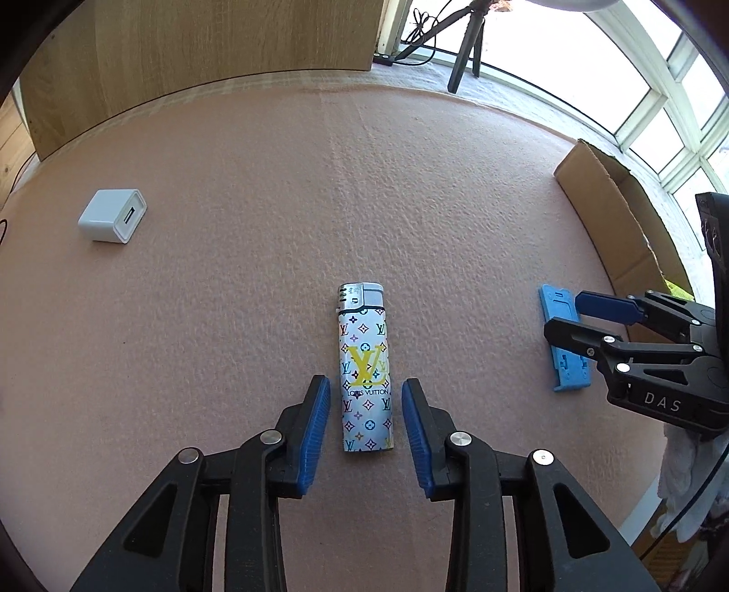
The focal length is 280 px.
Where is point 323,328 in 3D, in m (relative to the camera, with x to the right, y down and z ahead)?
(-0.021, 0.010, 0.140)

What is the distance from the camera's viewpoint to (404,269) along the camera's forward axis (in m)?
0.161

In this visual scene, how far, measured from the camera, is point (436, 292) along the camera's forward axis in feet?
0.521

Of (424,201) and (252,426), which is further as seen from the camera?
(424,201)

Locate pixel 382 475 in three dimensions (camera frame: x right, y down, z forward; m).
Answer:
(0.008, 0.080, 0.116)

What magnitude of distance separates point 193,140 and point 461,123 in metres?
0.280

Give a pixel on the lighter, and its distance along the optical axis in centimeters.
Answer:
(366, 368), 12.5 centimeters

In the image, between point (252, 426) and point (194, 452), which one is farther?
point (252, 426)

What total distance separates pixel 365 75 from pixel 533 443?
430 mm

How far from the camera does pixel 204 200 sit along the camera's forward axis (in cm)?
15.9

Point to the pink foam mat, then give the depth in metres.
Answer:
[274,205], 0.164 metres

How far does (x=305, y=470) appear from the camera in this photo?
0.069 meters

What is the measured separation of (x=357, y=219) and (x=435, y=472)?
5.78 inches

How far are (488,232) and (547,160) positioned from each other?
0.221m

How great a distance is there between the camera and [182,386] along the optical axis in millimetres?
116

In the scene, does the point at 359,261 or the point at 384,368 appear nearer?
the point at 384,368

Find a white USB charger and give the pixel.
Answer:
(113, 215)

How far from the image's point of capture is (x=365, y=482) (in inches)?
4.48

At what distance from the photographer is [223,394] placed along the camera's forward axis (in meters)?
0.119

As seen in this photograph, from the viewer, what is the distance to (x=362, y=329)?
0.428 ft
